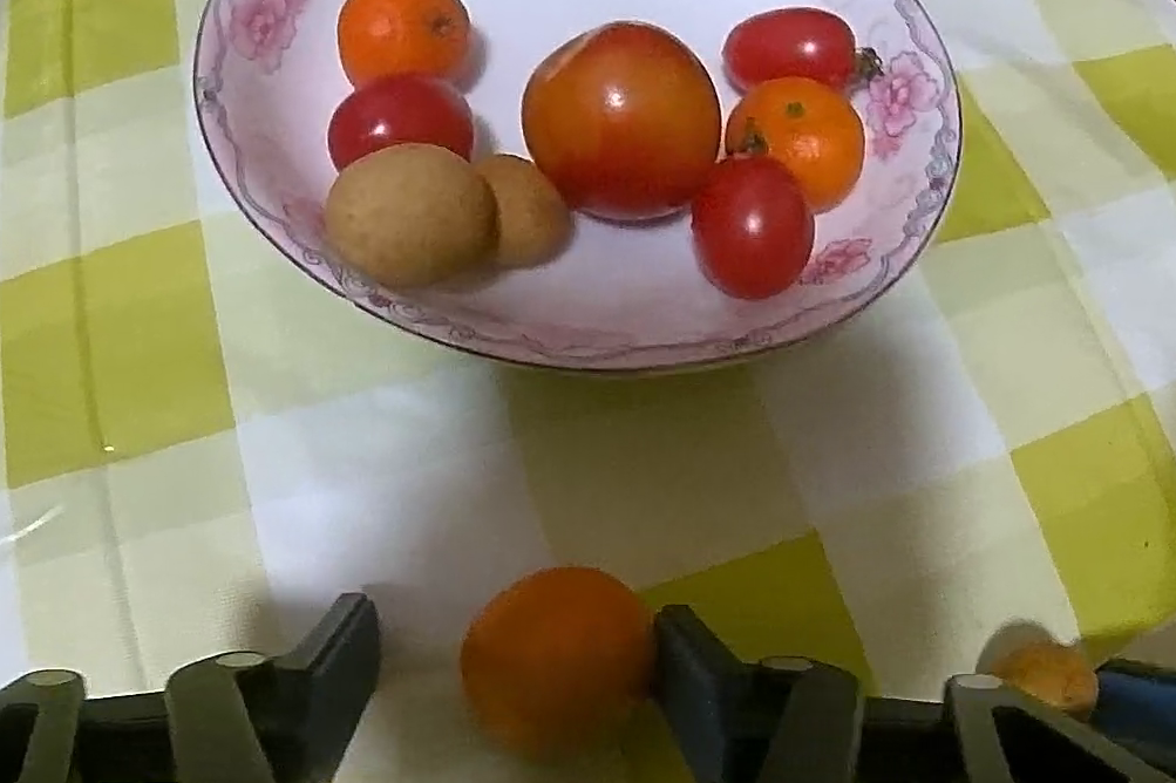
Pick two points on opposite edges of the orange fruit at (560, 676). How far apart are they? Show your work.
Real span ≈ 3.3 cm
Edges: (543, 569), (573, 751)
Span in pixels = √((573 - 543)² + (751 - 569)²) = 184 px
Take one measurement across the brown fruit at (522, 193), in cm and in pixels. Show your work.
Real span ≈ 2.3 cm
Edges: (514, 155), (538, 262)
Span in pixels = √((538 - 514)² + (262 - 155)²) = 110 px
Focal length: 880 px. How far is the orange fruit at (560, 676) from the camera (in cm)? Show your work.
Distance from the camera = focal length × real span / span in pixels = 880 × 3.3 / 184 = 15.8 cm
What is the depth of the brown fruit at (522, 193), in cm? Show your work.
Distance from the camera = focal length × real span / span in pixels = 880 × 2.3 / 110 = 18.4 cm
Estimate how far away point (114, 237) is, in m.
0.20
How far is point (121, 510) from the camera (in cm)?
17.3
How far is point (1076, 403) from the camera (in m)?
0.20
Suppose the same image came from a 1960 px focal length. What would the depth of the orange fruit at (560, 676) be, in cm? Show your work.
Distance from the camera = focal length × real span / span in pixels = 1960 × 3.3 / 184 = 35.2 cm
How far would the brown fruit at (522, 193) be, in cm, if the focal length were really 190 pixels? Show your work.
Distance from the camera = focal length × real span / span in pixels = 190 × 2.3 / 110 = 4.0 cm
